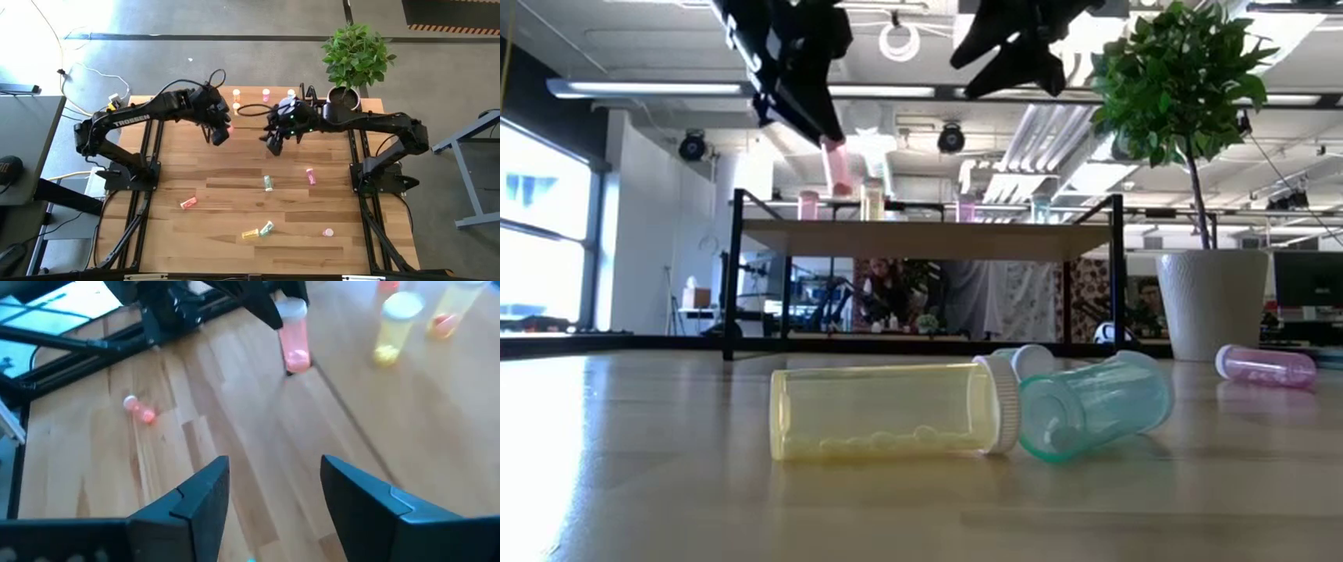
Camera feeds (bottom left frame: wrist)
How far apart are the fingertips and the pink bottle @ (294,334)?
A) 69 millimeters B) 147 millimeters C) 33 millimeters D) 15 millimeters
B
